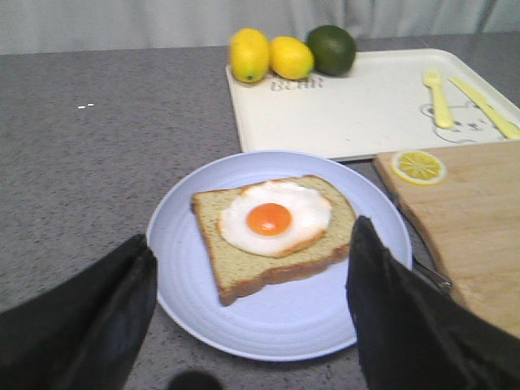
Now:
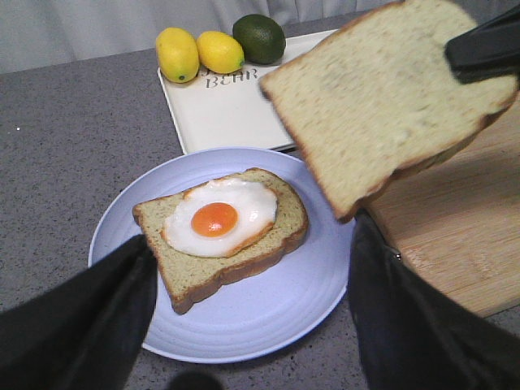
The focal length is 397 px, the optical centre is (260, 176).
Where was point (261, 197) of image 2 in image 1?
[316, 204]
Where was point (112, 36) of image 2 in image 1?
[188, 29]
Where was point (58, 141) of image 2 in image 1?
[126, 122]
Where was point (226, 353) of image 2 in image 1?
[265, 351]
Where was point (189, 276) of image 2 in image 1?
[238, 270]
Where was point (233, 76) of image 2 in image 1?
[298, 83]
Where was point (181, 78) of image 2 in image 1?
[249, 78]
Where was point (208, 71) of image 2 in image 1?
[274, 75]
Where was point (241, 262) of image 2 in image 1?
[290, 265]
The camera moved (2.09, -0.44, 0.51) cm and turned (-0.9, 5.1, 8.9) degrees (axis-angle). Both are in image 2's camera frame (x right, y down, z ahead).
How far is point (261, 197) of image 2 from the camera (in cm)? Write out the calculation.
Same point in image 1: (316, 204)
Lens distortion: small
Without the rotation = (316, 204) rotated by (0.9, -5.1, -8.9) degrees = (284, 191)
Disparity in x = 284 - 261 = 23 px
Pixels from centre = 284 - 260 = 24 px
Depth = (focal length · move right - pixels from centre · move ahead) / disparity = (397 · 2.09 - 24 · 0.51) / 23 = (829.73 - 12.24) / 23 = 817.49 / 23 = 35.5 cm
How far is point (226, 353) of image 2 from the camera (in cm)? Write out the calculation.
Same point in image 1: (265, 351)
Lens distortion: small
Without the rotation = (265, 351) rotated by (0.9, -5.1, -8.9) degrees = (256, 343)
Disparity in x = 256 - 226 = 30 px
Pixels from centre = 256 - 260 = -4 px
Depth = (focal length · move right - pixels from centre · move ahead) / disparity = (397 · 2.09 - (-4) · 0.51) / 30 = (829.73 - (-2.04)) / 30 = 831.77 / 30 = 27.7 cm
